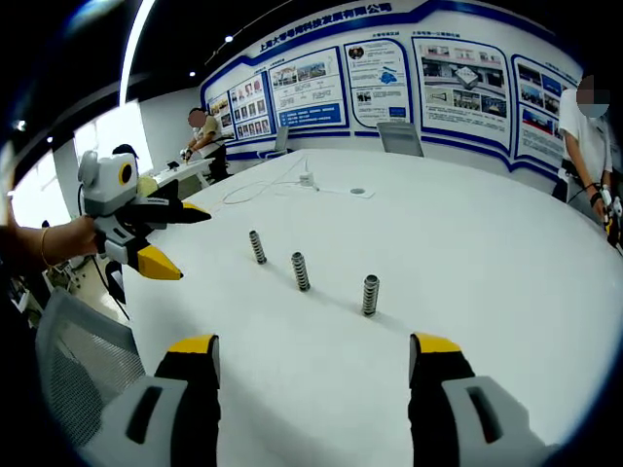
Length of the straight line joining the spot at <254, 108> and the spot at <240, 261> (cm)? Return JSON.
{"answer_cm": 338.4}
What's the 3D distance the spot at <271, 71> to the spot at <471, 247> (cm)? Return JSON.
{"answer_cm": 322.6}
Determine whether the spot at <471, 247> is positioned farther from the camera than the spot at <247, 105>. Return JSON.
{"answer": false}
